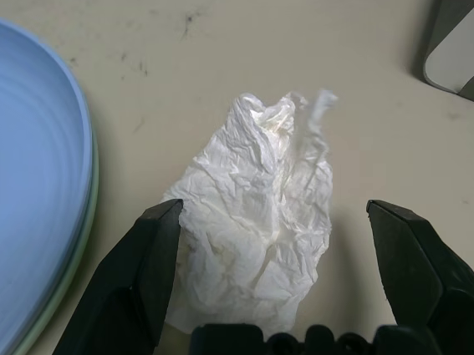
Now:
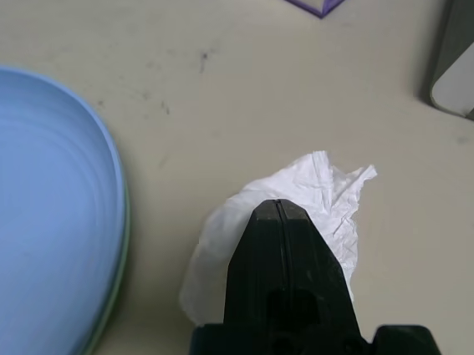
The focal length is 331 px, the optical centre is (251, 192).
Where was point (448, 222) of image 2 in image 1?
[435, 198]
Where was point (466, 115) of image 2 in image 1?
[457, 92]
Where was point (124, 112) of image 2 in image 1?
[98, 72]
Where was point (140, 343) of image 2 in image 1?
hidden
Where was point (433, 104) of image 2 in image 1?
[425, 80]
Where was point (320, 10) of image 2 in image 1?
out of view
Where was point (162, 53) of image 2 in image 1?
[143, 14]
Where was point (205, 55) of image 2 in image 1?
[189, 18]
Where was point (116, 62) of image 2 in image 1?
[93, 20]
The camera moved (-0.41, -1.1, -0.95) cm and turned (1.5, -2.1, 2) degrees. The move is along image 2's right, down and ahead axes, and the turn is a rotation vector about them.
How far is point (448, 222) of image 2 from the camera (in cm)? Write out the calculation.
Same point in image 1: (435, 198)
Lens distortion: small
Without the rotation = (435, 198) rotated by (-1.5, 2.1, -2) degrees = (452, 200)
Disparity in y = 200 - 222 = -22 px
Pixels from centre = 200 - 192 = 8 px
Depth = (focal length * move down - pixels from centre * move ahead) / disparity = (331 * (-1.1) - 8 * (-0.95)) / (-22) = (-364.1 - (-7.6)) / (-22) = -356.5 / (-22) = 16.2 cm
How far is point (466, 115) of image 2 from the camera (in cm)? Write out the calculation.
Same point in image 1: (457, 92)
Lens distortion: small
Without the rotation = (457, 92) rotated by (-1.5, 2.1, -2) degrees = (469, 92)
Disparity in y = 92 - 115 = -23 px
Pixels from centre = 92 - 192 = -100 px
Depth = (focal length * move down - pixels from centre * move ahead) / disparity = (331 * (-1.1) - (-100) * (-0.95)) / (-23) = (-364.1 - 95) / (-23) = -459.1 / (-23) = 20.0 cm
